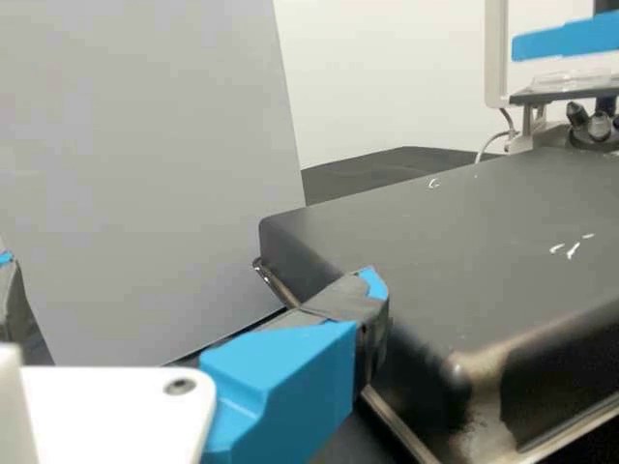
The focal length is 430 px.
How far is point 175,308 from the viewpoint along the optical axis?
15.88 inches

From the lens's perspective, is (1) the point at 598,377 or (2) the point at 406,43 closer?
(1) the point at 598,377

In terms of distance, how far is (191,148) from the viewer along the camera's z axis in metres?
0.381

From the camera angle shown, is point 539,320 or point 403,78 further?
point 403,78

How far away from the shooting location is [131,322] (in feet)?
1.270

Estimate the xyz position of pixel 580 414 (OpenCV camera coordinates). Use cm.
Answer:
(11.7, 7.8, 18.8)

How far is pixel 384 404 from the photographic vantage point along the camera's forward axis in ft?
0.697

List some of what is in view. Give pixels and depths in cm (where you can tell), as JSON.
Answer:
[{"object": "dish", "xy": [580, 79]}, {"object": "black box", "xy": [464, 272], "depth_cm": 24.1}]

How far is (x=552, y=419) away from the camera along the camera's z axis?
7.22 inches

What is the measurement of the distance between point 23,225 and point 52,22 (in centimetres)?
15.1

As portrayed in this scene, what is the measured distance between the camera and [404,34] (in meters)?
1.151

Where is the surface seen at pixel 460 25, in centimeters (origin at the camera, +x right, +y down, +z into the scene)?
(36.2, -49.1, 103.3)

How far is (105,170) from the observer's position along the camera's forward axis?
35.3 centimetres

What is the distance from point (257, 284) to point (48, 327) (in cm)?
18.1

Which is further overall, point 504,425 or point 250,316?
point 250,316

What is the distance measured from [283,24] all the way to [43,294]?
95.4 centimetres

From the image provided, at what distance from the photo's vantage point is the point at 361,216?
35.6 centimetres

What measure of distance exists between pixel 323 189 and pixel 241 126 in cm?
54.5
